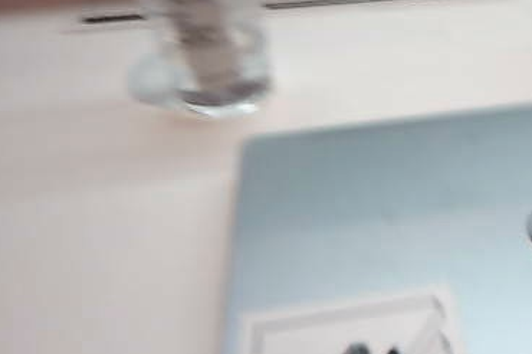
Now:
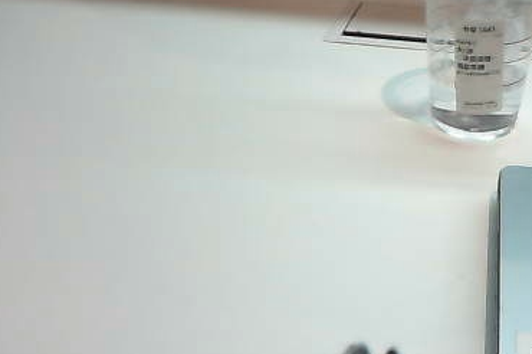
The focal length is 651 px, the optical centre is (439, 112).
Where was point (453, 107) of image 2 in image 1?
[193, 84]
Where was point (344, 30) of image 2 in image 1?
[86, 18]
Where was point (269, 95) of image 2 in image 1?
out of view
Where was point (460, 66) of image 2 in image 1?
[185, 41]
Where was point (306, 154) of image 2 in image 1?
[32, 170]
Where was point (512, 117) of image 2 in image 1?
[262, 81]
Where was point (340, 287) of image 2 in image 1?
[64, 309]
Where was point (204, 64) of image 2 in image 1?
out of view
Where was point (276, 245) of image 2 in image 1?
out of view
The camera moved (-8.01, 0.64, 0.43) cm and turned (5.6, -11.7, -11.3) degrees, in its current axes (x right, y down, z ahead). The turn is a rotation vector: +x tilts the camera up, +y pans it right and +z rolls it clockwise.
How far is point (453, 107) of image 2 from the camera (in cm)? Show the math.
In image 1: (193, 84)
Lens distortion: small
With the camera's turn undone = (193, 84) rotated by (-5.6, 11.7, 11.3) degrees = (339, 115)
Shift in x = 339 - 453 = -114 px
Pixels from centre = 339 - 439 = -100 px
Depth = (focal length * move right - pixels from centre * move ahead) / shift = (651 * (-8.01) - (-100) * 0.43) / (-114) = (-5214.51 - (-43)) / (-114) = -5171.51 / (-114) = 45.4 cm
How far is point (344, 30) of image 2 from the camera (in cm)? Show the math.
In image 1: (86, 18)
Lens distortion: small
With the camera's turn undone = (86, 18) rotated by (-5.6, 11.7, 11.3) degrees = (262, 38)
Shift in x = 262 - 344 = -82 px
Pixels from centre = 262 - 439 = -177 px
Depth = (focal length * move right - pixels from centre * move ahead) / shift = (651 * (-8.01) - (-177) * 0.43) / (-82) = (-5214.51 - (-76.11)) / (-82) = -5138.4 / (-82) = 62.7 cm
